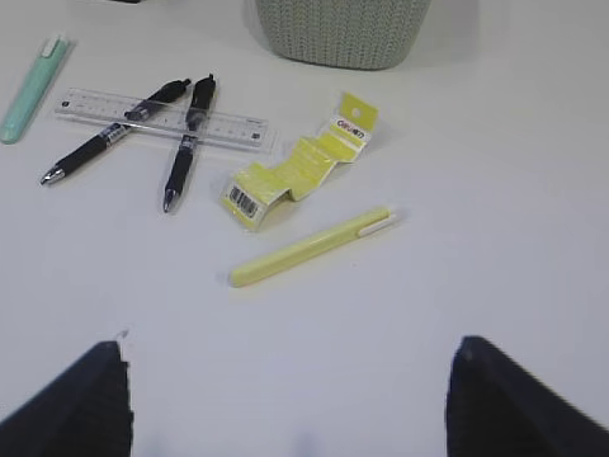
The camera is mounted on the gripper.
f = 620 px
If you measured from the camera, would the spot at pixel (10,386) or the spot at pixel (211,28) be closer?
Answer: The spot at pixel (10,386) is closer.
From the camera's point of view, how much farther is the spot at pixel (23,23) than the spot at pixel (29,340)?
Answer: 19.1cm farther.
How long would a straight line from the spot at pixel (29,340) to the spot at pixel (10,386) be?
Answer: Estimated: 2.8cm.
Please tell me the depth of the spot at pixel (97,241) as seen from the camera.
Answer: Looks like 41.0cm.
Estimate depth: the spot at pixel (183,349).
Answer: Around 36.4cm.
